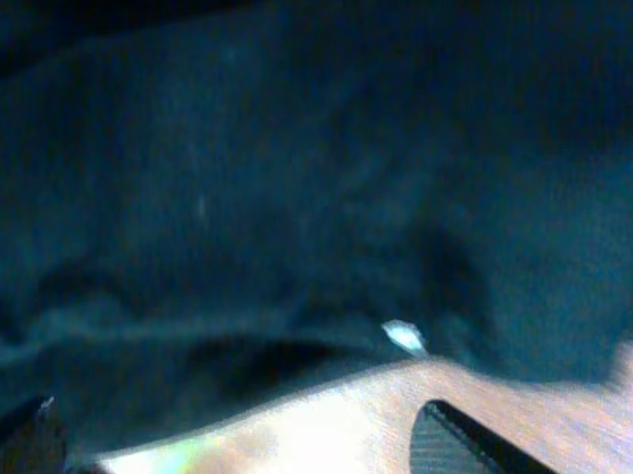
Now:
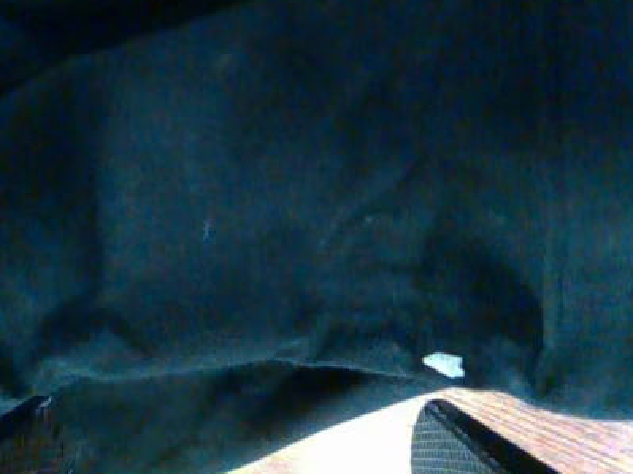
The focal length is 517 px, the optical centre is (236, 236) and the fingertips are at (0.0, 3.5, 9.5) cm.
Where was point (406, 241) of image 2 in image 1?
[379, 227]
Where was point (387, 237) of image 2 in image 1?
[363, 222]
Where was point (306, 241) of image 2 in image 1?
[291, 222]
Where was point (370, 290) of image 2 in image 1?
[344, 269]
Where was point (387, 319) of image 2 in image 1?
[358, 296]
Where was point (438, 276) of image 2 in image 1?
[404, 259]
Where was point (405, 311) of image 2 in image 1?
[373, 289]
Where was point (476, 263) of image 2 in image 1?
[438, 249]
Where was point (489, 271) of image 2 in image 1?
[448, 257]
